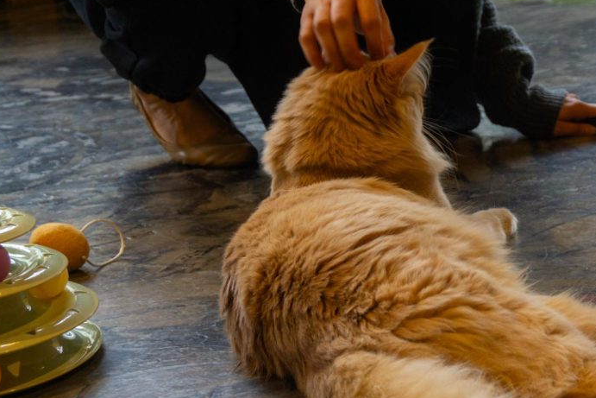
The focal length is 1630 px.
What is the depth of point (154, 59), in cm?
238.3
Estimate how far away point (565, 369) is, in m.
1.655
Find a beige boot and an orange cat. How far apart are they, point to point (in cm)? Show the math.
Beige boot: pixel (195, 130), depth ≈ 251.4 cm
Orange cat: pixel (445, 321), depth ≈ 166.3 cm
Difference in the image plane ≈ 46.1 cm
Depth difference = 251.4 - 166.3 = 85.1 cm
Total distance = sqrt(difference in the image plane^2 + depth difference^2) = sqrt(46.1^2 + 85.1^2) = 96.8 cm
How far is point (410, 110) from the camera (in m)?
1.977
